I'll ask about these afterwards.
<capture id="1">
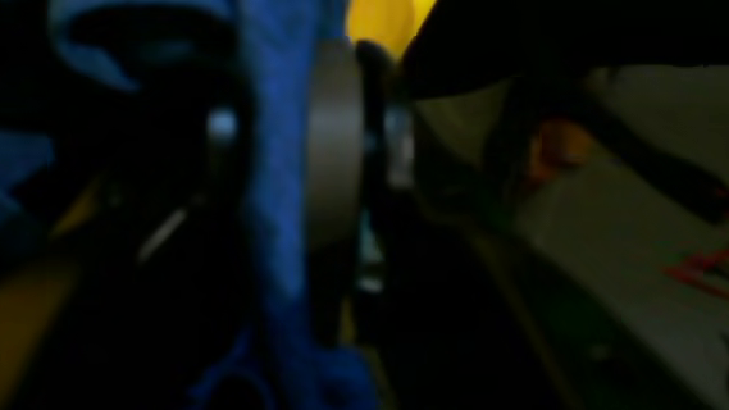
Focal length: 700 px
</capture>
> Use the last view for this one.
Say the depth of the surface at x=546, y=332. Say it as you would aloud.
Seven centimetres.
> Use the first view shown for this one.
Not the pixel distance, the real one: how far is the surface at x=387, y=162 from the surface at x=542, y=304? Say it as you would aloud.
Three centimetres.
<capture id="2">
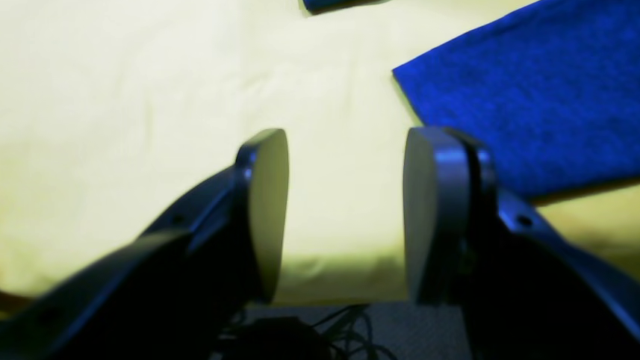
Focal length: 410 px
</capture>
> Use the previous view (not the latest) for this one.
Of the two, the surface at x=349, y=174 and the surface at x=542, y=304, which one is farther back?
The surface at x=349, y=174.
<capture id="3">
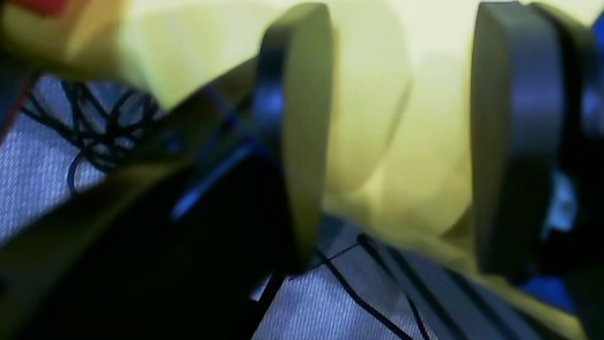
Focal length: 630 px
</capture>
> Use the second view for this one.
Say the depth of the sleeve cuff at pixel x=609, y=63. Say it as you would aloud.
Seventeen centimetres.
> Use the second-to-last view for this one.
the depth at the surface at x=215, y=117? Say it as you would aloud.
Twenty-two centimetres.
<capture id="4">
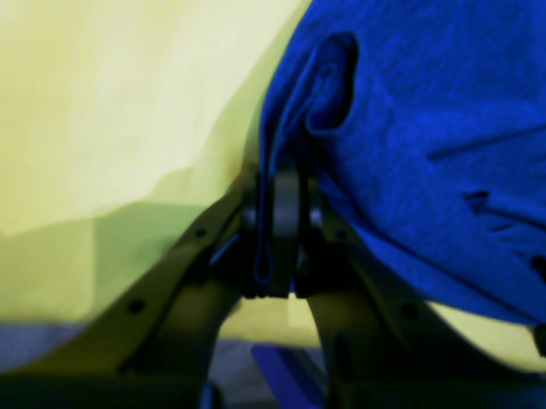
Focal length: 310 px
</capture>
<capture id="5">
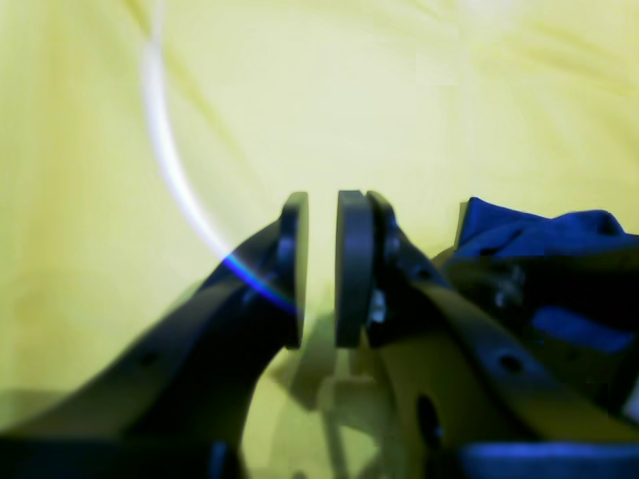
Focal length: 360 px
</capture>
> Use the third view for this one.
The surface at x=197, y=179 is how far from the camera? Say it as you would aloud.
Eight centimetres.
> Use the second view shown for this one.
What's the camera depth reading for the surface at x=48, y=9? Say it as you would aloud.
Twenty-eight centimetres.
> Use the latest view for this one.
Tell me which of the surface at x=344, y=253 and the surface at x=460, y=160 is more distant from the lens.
The surface at x=460, y=160.
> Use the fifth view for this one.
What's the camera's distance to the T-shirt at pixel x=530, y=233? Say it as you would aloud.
Twenty-four centimetres.
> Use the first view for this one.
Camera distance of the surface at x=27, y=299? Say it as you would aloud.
Seven centimetres.
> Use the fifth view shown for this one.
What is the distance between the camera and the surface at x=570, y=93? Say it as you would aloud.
Thirty centimetres.
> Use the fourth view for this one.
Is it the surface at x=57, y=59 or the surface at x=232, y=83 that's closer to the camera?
The surface at x=57, y=59.
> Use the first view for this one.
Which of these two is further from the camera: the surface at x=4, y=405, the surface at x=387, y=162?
The surface at x=387, y=162.
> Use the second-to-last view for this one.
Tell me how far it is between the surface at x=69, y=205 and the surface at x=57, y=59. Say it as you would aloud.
Five centimetres.
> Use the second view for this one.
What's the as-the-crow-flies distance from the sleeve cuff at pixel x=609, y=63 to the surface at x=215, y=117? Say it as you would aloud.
Nineteen centimetres.
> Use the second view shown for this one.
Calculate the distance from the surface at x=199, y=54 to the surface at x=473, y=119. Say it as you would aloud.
Fifteen centimetres.
